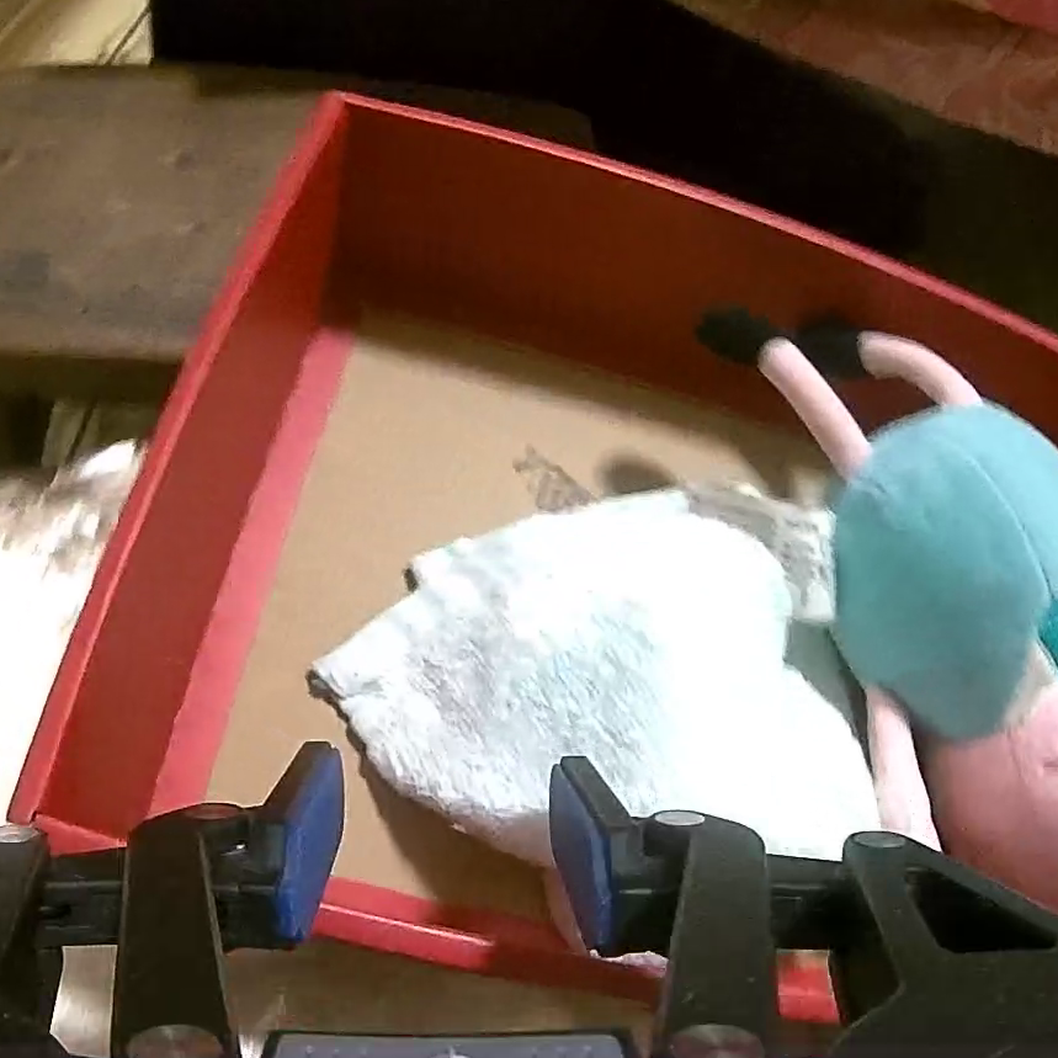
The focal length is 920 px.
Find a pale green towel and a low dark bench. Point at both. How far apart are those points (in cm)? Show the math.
Pale green towel: at (579, 643), depth ≈ 18.9 cm
Low dark bench: at (62, 227), depth ≈ 27.4 cm
Difference across the image ≈ 20.3 cm
Depth difference = 27.4 - 18.9 = 8.5 cm
Distance = sqrt(difference across the image^2 + depth difference^2) = sqrt(20.3^2 + 8.5^2) = 22.0 cm
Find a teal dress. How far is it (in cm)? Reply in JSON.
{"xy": [981, 599], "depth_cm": 17.0}
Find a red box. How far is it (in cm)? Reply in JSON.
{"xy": [192, 473], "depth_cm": 18.0}
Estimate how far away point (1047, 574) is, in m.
0.170
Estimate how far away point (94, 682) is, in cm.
15.0
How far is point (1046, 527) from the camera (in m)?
0.172
